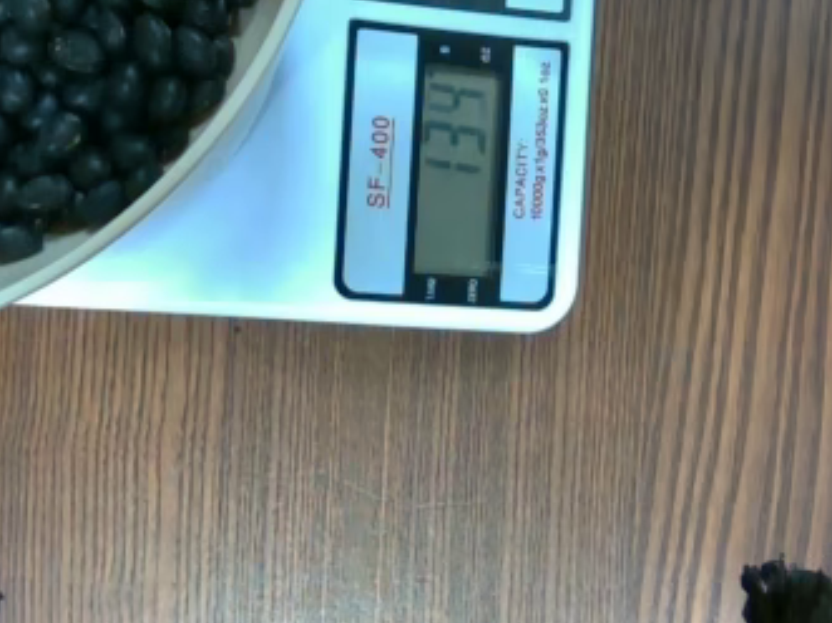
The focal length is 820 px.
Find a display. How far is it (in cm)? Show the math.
Pixel: (453, 249)
Endpoints: (454, 275), (457, 69)
Span in pixels = sqrt((457 - 454)^2 + (275 - 69)^2) = 206 px
True span ≈ 5.1 cm
Distance = focal length * true span / span in pixels = 820 * 5.1 / 206 = 20.3 cm
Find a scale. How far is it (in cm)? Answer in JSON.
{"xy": [385, 214], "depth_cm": 20.0}
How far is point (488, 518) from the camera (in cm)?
22.4
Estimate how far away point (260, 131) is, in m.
0.20
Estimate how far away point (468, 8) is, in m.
0.20
